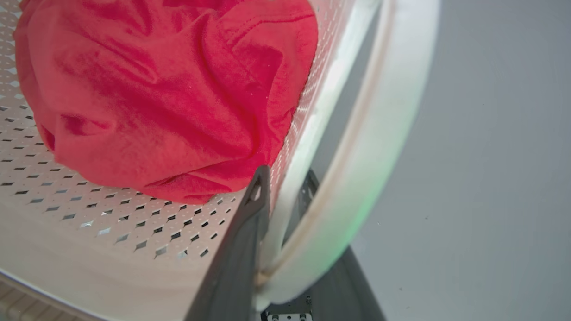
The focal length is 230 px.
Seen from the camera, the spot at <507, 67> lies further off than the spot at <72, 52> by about 18.7 cm.
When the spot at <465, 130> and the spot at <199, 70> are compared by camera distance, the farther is the spot at <465, 130>.
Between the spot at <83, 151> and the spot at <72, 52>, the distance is 8.0 cm.
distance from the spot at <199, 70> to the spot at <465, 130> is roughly 40.8 cm
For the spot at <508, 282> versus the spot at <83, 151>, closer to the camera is the spot at <83, 151>.
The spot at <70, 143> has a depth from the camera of 16.7 cm.
